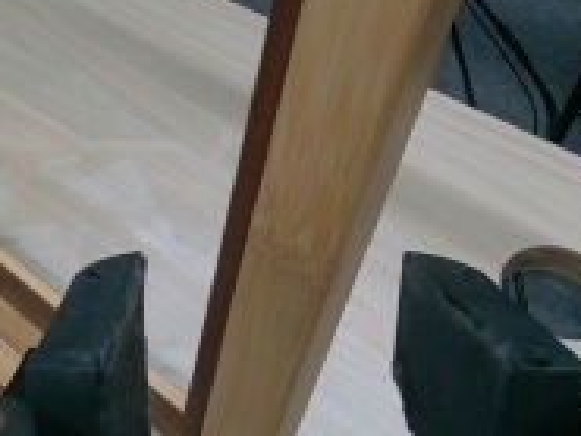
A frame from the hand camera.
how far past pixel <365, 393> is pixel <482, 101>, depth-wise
110.5 cm.

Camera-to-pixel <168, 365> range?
17.1 cm.

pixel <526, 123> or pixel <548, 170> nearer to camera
Pixel <548, 170>.

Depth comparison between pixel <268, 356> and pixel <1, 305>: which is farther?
Pixel <1, 305>.

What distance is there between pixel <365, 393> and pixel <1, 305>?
14.8 cm.

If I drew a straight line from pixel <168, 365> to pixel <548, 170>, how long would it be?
25.6 cm.

